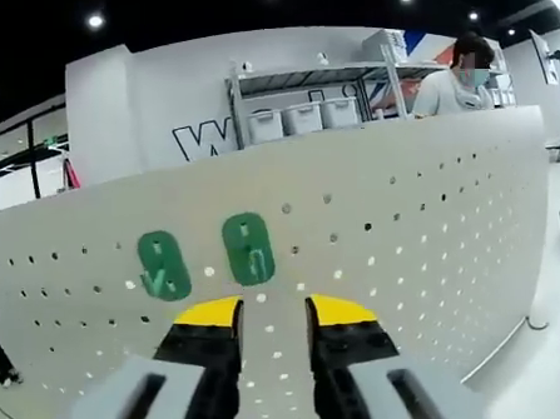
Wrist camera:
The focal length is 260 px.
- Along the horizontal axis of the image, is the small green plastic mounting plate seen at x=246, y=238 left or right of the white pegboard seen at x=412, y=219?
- left
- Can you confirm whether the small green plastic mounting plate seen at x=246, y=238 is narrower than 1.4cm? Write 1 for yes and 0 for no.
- 0
